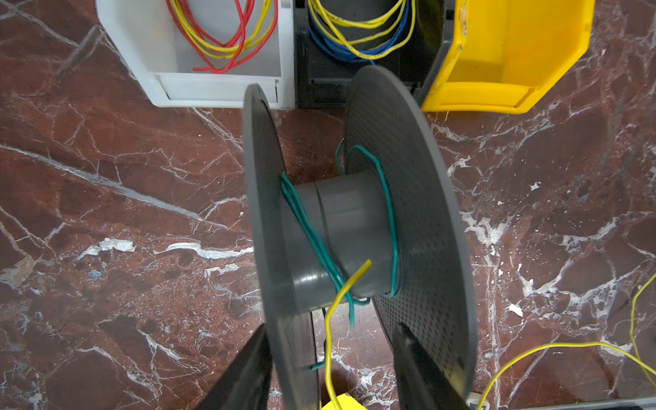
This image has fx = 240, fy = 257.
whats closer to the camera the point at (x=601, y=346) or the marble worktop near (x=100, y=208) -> The marble worktop near (x=100, y=208)
